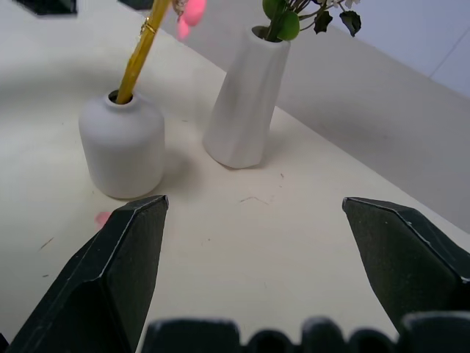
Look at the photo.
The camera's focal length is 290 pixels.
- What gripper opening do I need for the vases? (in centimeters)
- approximately 6.7 cm
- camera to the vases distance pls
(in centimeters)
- approximately 23.3 cm
